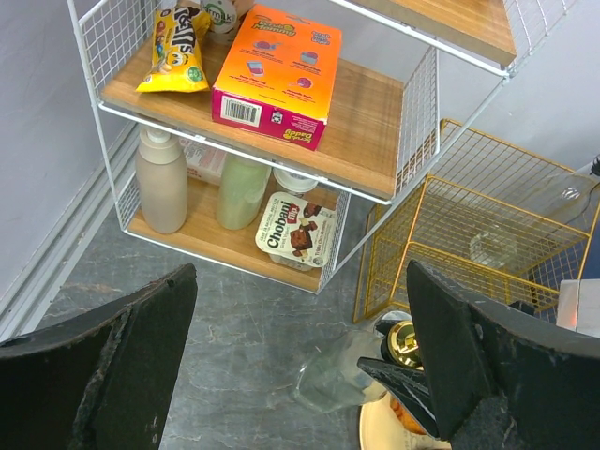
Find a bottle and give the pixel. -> (x=342, y=375)
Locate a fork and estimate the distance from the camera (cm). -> I'd need a view that shows the fork, and this one doesn't.
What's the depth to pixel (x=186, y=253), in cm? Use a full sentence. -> From the viewpoint of this photo, pixel (x=186, y=253) is 53.7 cm away.
